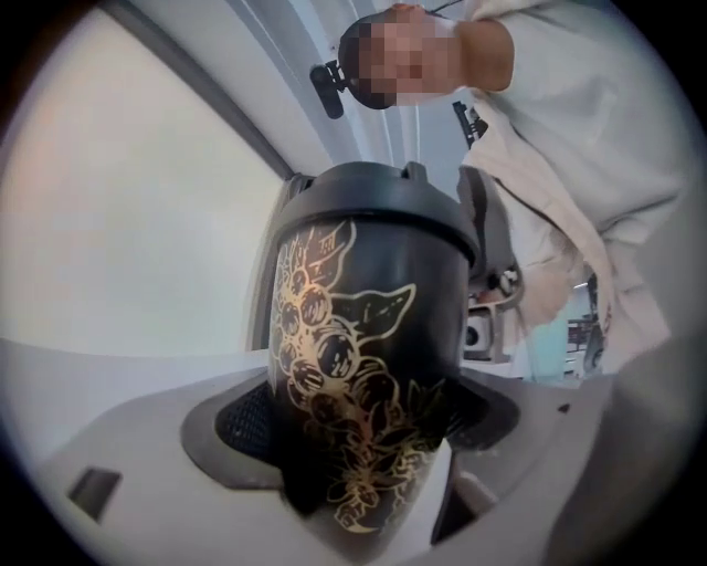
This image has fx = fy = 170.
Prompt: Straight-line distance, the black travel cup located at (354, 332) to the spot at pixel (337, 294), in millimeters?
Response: Just about 16 mm.

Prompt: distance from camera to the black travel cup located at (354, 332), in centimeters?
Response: Its depth is about 6.1 cm.

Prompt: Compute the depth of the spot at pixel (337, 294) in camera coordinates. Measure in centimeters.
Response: Roughly 6.3 cm.

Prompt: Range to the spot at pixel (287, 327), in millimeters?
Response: The depth is 71 mm.

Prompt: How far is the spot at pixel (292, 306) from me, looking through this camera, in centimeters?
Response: Estimated at 7.1 cm.

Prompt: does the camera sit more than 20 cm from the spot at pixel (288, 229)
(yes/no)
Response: No.

